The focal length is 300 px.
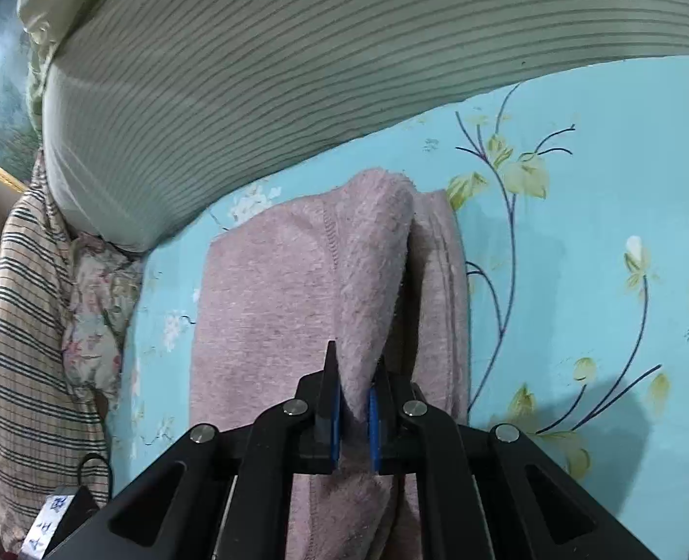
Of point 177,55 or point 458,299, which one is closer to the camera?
point 458,299

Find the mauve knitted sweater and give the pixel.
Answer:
(277, 322)

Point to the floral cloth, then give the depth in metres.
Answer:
[96,312], 0.545 metres

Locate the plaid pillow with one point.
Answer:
(28,342)

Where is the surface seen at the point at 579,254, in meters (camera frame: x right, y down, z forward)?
(0.108, -0.011, 0.107)

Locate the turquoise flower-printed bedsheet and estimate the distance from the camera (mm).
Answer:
(599, 224), 102 mm

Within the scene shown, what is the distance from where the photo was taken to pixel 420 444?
6.6 centimetres

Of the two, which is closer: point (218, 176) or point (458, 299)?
point (458, 299)

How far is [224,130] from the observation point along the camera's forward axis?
24.7 centimetres

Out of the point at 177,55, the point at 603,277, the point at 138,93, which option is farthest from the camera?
the point at 138,93

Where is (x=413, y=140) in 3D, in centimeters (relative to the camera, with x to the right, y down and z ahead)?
(4.8, -9.6, 18.9)

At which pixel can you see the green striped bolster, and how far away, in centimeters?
(306, 73), 18.6 centimeters

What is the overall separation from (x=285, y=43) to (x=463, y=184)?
0.16 meters

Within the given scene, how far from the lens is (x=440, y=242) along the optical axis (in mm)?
128

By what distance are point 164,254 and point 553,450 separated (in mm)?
571

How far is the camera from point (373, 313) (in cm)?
10.2

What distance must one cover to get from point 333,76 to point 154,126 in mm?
201

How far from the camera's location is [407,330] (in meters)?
0.13

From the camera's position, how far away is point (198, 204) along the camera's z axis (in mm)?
368

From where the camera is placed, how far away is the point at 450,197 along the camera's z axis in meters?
0.16

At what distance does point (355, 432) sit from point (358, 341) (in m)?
0.03

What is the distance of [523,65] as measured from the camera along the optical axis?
0.13m
